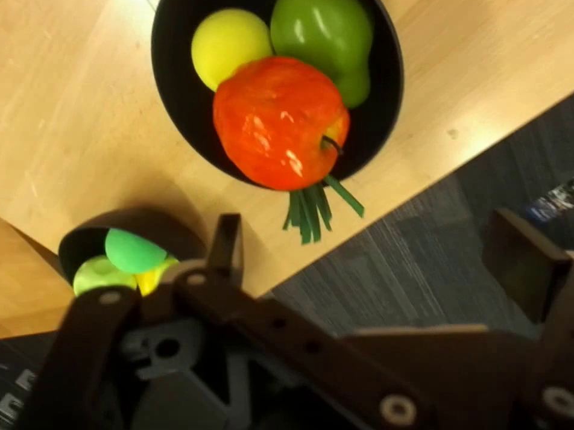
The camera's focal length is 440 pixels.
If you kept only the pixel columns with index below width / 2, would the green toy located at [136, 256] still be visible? yes
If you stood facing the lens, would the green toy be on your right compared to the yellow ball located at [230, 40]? yes
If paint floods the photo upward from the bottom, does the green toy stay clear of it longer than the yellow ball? no
